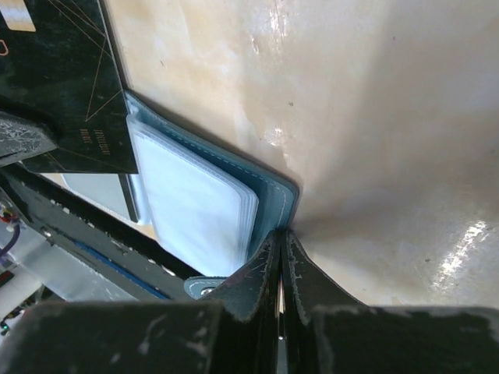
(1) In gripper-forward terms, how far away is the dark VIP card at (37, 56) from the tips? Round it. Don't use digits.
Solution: four centimetres
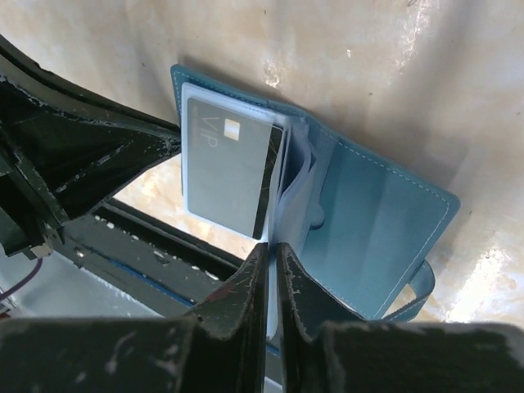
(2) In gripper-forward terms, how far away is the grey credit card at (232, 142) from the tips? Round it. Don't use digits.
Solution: seven centimetres
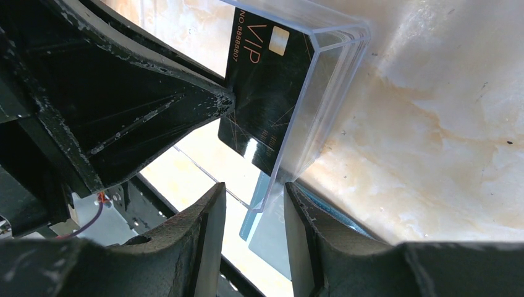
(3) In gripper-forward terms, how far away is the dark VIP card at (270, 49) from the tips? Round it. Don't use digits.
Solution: three centimetres
